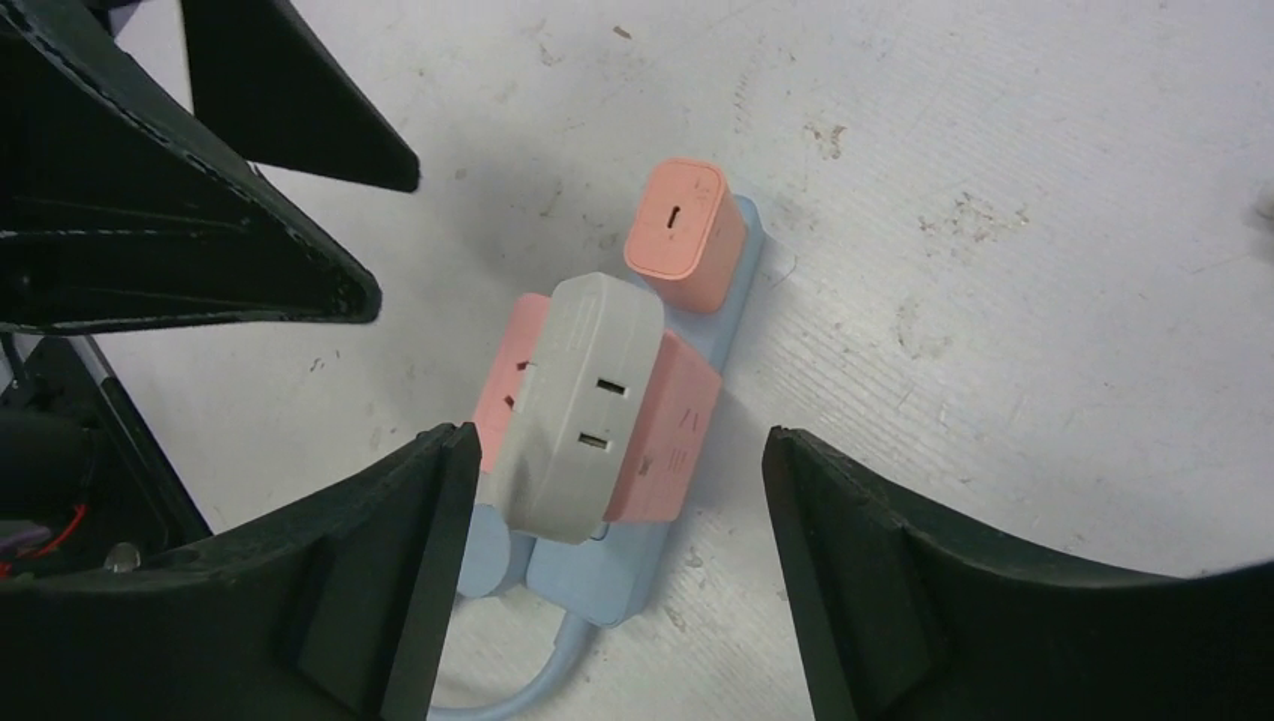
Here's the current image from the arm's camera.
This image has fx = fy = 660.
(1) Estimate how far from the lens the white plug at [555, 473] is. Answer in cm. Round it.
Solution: 16 centimetres.
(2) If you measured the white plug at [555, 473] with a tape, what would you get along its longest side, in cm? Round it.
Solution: 7 centimetres.
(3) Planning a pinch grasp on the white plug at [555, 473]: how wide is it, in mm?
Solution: 31 millimetres.
